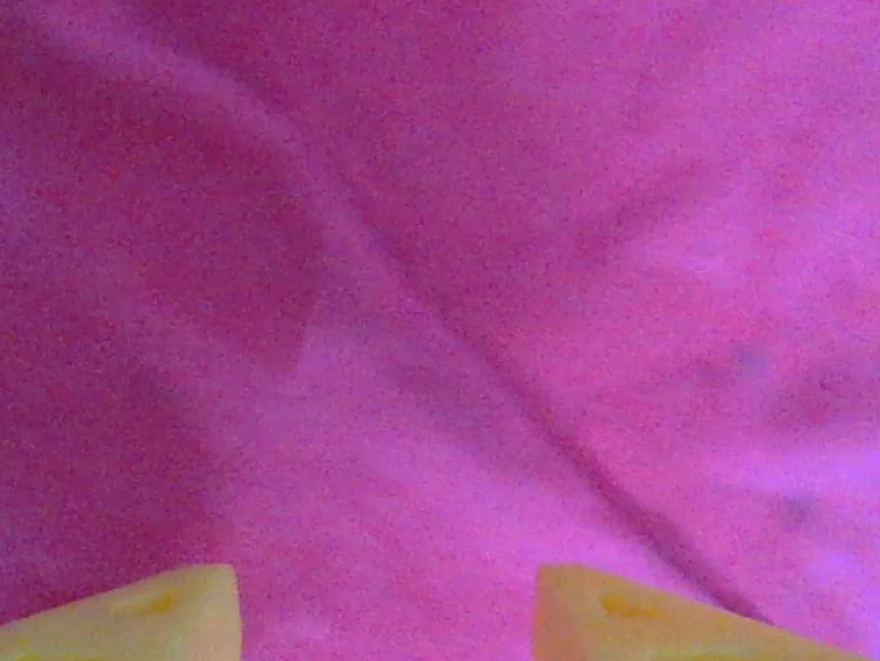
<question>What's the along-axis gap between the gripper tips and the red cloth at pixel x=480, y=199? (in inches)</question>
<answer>1.2in</answer>
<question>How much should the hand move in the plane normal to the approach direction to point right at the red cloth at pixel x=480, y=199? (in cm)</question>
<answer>1.2cm to the right; 3.9cm up</answer>
